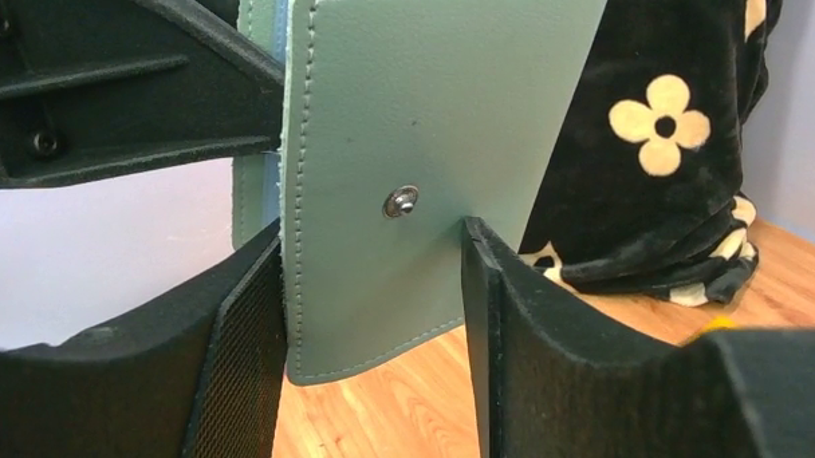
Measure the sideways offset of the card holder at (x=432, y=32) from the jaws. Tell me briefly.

Around 11 mm to the right.

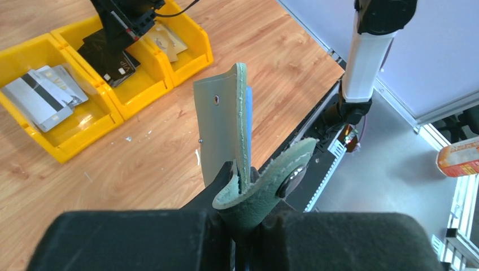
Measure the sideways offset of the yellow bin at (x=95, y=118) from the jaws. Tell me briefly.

Around 277 mm to the left.

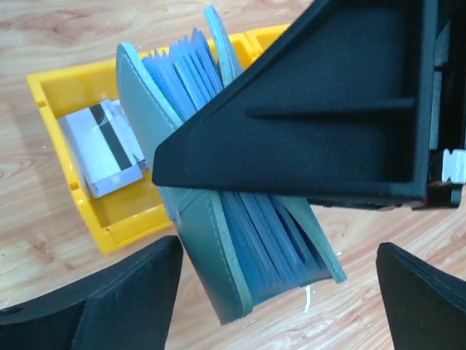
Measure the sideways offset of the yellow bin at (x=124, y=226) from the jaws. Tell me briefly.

Around 152 mm to the left.

